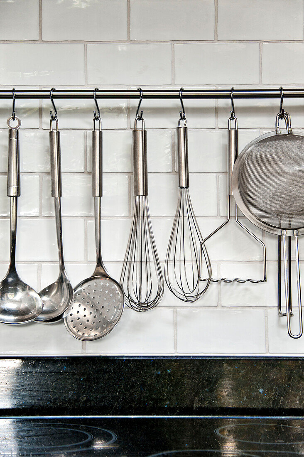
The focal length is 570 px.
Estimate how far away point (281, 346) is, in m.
0.907
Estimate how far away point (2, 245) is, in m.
0.916
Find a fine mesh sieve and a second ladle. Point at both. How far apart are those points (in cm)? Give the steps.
Fine mesh sieve: at (274, 190), depth ≈ 87.0 cm
Second ladle: at (63, 283), depth ≈ 89.5 cm
Gap in the image plane ≈ 36.0 cm
Depth gap = 89.5 - 87.0 = 2.5 cm
Total distance = sqrt(gap in the image plane^2 + depth gap^2) = sqrt(36.0^2 + 2.5^2) = 36.1 cm
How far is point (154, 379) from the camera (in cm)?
89.6
